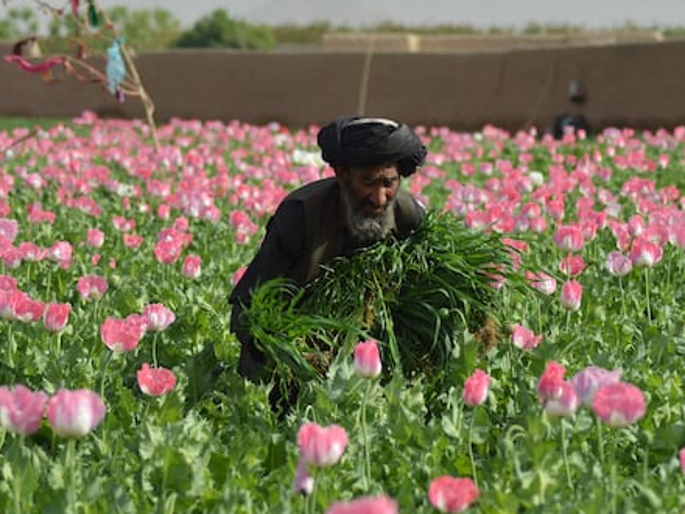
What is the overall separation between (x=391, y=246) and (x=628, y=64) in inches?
982

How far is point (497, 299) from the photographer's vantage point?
8387 millimetres

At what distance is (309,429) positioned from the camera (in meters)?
5.18

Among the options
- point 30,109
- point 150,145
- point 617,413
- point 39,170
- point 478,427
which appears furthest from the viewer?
point 30,109

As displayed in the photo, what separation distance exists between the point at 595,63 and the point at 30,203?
16100 mm

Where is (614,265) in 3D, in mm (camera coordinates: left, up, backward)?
(-982, -31, -9946)

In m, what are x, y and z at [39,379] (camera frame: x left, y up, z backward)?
(0.94, -0.38, -8.59)

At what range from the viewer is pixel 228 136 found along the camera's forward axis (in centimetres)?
2880

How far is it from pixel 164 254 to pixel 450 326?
2.53 metres

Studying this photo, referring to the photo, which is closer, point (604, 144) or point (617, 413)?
point (617, 413)

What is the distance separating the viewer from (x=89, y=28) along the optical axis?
58.8 feet

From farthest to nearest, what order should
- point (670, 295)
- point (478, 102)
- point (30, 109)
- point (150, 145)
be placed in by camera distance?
point (30, 109) → point (478, 102) → point (150, 145) → point (670, 295)

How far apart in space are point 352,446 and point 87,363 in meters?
1.88

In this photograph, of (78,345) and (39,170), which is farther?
(39,170)

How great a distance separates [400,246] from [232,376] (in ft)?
2.02

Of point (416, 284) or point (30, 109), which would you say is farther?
point (30, 109)

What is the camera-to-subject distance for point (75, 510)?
563 centimetres

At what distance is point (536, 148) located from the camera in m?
25.9

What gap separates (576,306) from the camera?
8783 mm

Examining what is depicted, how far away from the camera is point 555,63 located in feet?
112

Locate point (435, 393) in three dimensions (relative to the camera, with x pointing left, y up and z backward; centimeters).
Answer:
(-27, -40, -814)

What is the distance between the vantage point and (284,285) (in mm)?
7907

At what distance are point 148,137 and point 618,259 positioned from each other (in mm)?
20163
